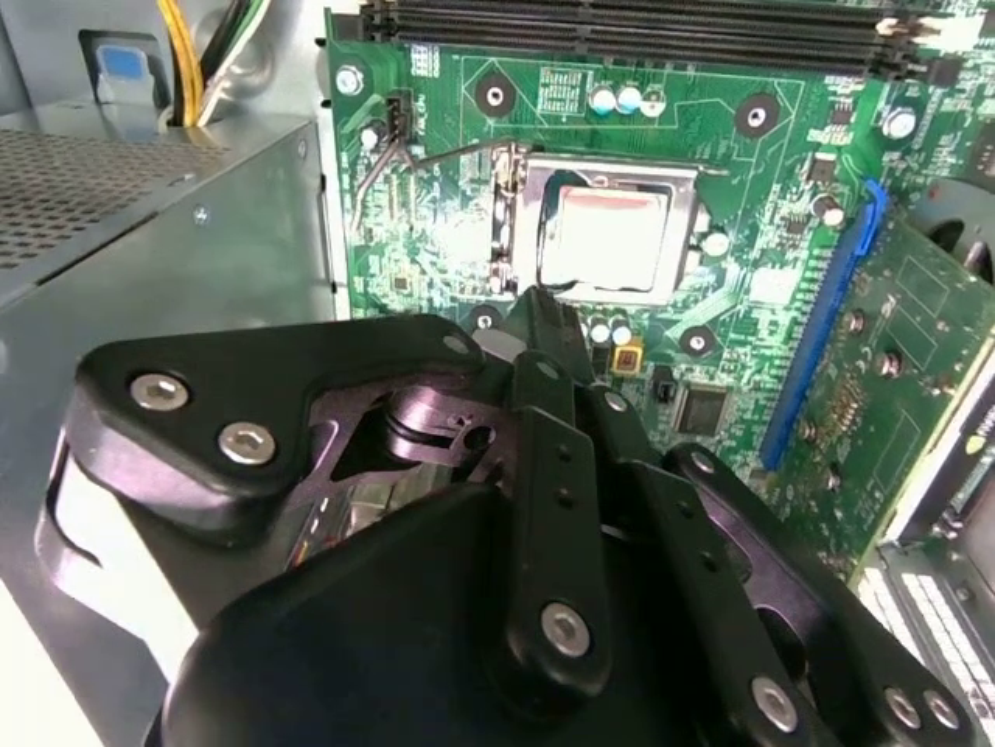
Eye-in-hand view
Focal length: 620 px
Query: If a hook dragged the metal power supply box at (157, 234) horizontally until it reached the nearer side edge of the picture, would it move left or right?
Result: Left.
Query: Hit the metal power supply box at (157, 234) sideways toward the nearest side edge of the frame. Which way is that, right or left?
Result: Left.
